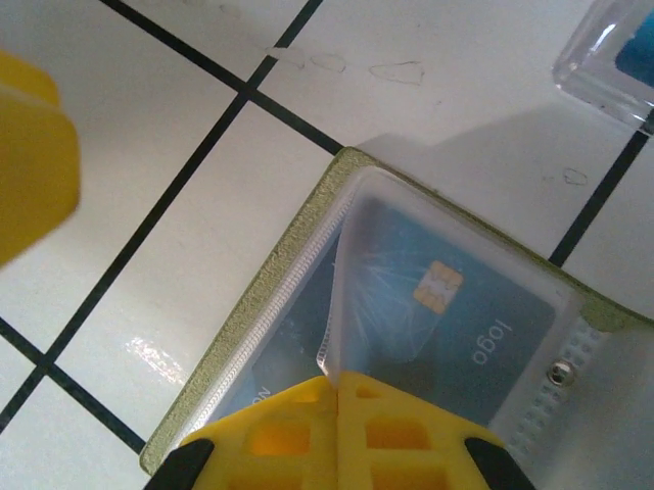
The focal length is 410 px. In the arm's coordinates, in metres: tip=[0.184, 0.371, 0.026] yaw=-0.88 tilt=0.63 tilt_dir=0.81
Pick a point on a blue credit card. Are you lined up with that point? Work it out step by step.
Blue credit card: pixel (444, 329)
Going straight down, the gripper lands at: (340, 386)
Error right in the image ≈ 0.026 m
Error up in the image ≈ 0.015 m
Image right, in the arm's axes = (cos(yaw), sin(yaw)) = (cos(-0.88), sin(-0.88)) = (0.637, -0.771)
Image up, in the arm's axes = (-sin(yaw), cos(yaw)) = (0.771, 0.637)
Move = error right × image right + error up × image up = 0.026 × (0.637, -0.771) + 0.015 × (0.771, 0.637) = (0.028, -0.010) m
Target = tip + move = (0.184, 0.371) + (0.028, -0.010) = (0.212, 0.361) m
Length of the move = √(0.028² + (-0.010)²) = 0.030 m
Lined up (within 0.02 m)? 0.030 ≥ 0.02, so no
